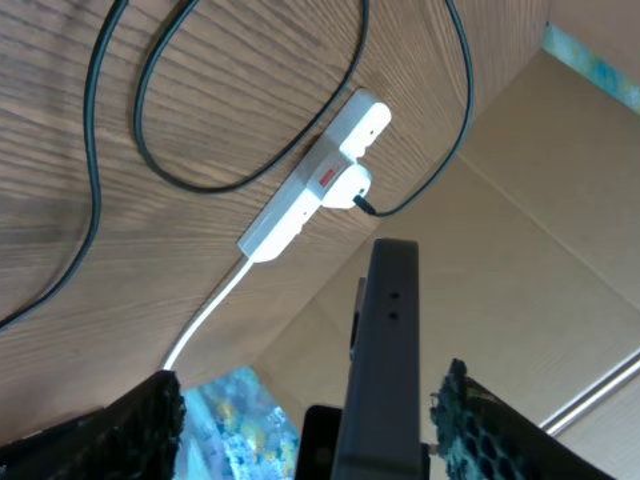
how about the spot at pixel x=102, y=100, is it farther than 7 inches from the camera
Yes
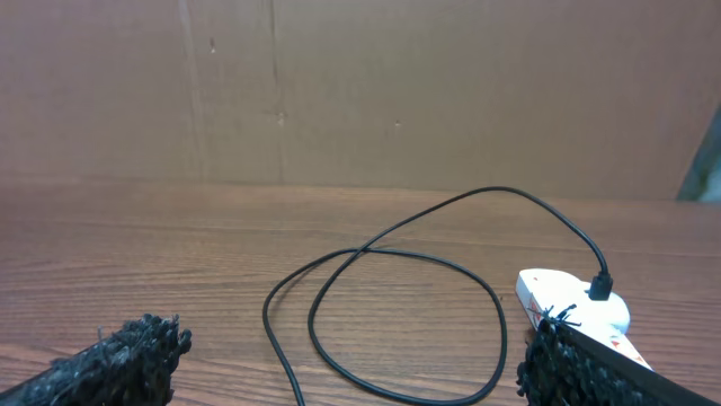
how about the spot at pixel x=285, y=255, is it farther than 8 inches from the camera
Yes
